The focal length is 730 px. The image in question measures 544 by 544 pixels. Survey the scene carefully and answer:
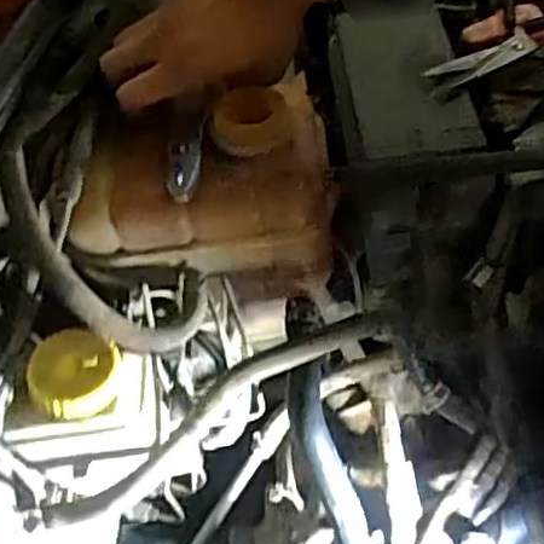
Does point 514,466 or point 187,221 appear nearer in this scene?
point 187,221

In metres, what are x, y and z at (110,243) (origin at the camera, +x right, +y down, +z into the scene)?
(-0.108, -0.021, 0.516)

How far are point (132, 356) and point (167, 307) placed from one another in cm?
18.1

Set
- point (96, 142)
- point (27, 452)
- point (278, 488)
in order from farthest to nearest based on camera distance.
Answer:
point (278, 488), point (96, 142), point (27, 452)

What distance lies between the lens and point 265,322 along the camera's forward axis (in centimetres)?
70.2

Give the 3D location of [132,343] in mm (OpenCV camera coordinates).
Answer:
(-87, 44, 488)

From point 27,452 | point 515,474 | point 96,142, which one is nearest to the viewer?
point 27,452

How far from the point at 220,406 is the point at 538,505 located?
0.923 feet

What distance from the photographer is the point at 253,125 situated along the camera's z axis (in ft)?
1.649

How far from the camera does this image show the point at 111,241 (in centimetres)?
51.5

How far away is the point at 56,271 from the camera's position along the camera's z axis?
471 millimetres

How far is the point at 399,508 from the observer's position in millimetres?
587

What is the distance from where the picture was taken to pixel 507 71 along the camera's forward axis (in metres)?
0.604

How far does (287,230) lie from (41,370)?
181 mm

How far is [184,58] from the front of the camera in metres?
0.520

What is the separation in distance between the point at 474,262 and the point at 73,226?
31.6 cm

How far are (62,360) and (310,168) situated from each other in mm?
201

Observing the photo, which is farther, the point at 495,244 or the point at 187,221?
the point at 495,244

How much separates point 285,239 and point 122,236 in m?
0.111

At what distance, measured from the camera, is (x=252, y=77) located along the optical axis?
53.2 cm

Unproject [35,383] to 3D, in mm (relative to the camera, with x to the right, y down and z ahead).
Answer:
(-133, 62, 447)

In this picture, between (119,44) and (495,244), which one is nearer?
(119,44)

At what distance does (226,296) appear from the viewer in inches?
25.68
